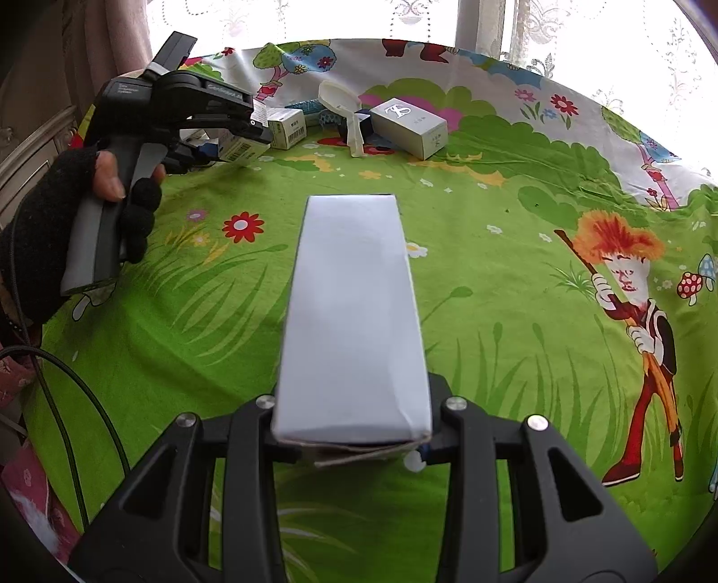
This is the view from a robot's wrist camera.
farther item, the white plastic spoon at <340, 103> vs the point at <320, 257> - The white plastic spoon at <340, 103>.
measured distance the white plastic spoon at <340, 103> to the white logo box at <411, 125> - 107 millimetres.
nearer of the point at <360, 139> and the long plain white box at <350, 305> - The long plain white box at <350, 305>.
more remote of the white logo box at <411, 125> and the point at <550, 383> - The white logo box at <411, 125>.
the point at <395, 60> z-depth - 314 millimetres.
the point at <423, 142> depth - 256 millimetres.
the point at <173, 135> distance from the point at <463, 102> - 333 millimetres.
